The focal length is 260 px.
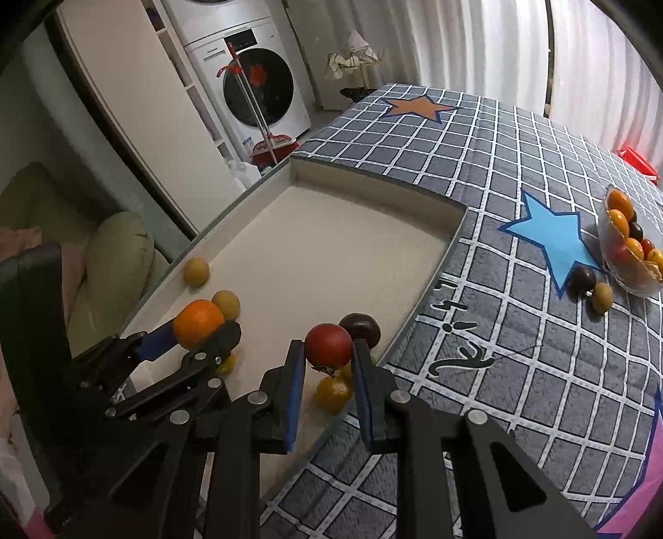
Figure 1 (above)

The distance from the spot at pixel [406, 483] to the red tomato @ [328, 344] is 70 mm.
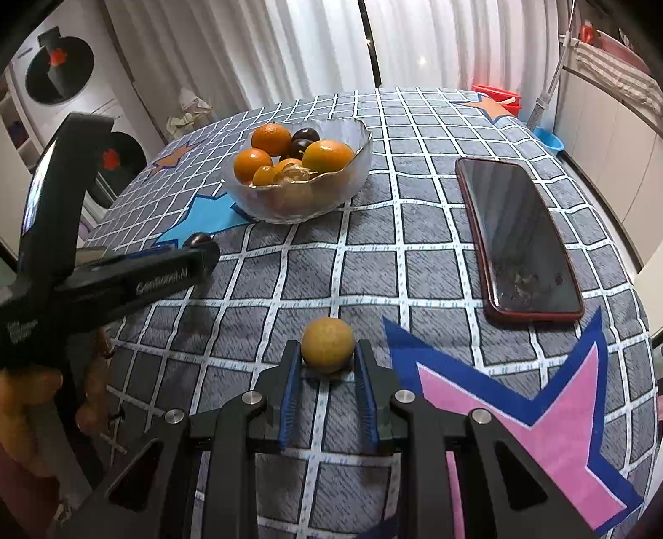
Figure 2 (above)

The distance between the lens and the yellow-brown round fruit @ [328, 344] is 108 mm.
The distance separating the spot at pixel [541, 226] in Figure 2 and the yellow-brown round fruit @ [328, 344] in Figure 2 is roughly 175 mm.
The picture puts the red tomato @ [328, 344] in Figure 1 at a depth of 108 mm.
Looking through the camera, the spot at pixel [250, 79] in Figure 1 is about 1041 mm away.
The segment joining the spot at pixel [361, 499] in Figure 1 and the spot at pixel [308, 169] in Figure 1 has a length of 306 mm.
